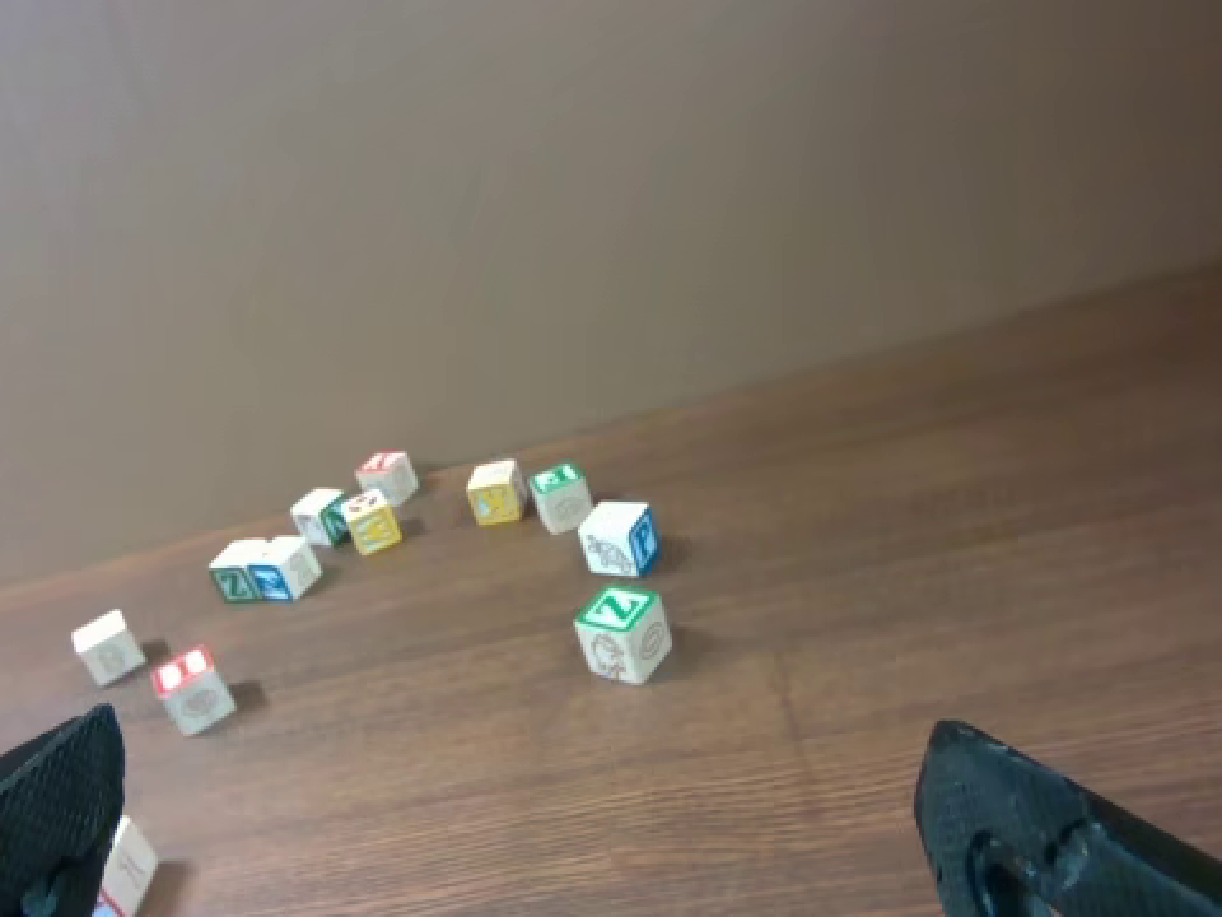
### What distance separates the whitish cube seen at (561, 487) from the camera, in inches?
about 19.7 inches

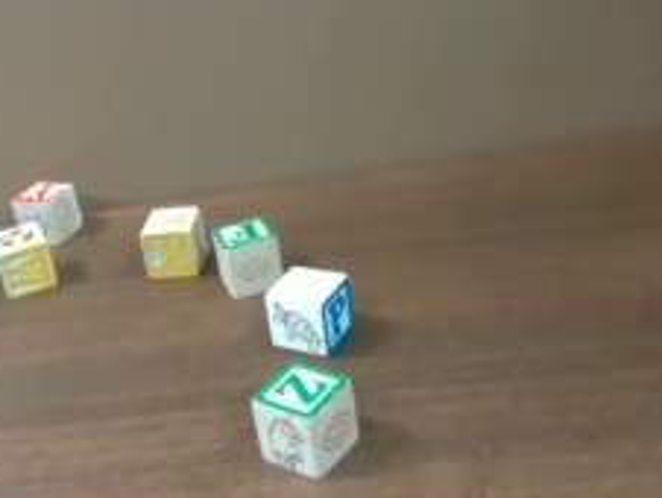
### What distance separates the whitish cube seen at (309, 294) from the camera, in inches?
about 17.4 inches

